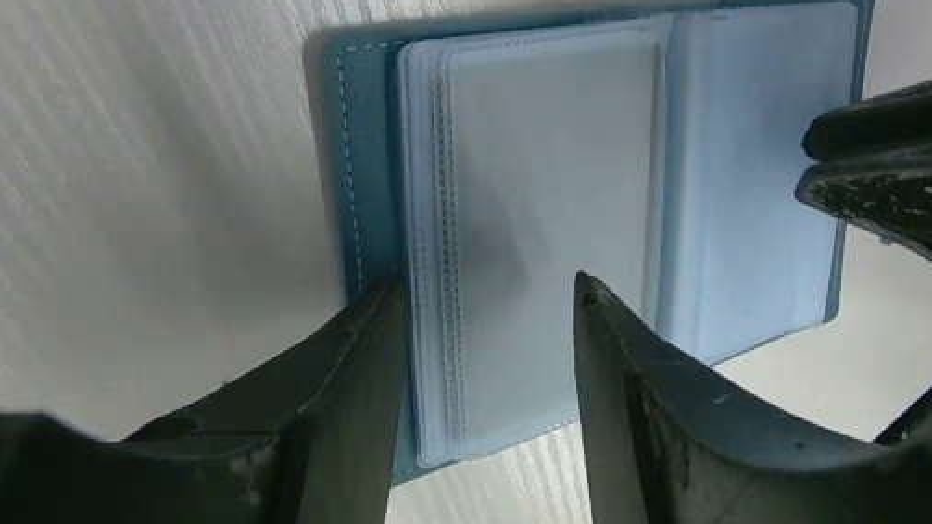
L/R offset from the fingertips to the blue card holder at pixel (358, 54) - 1.0 inches to the left.
forward reach from the jaw tips to the blue card holder - 1.0 inches.
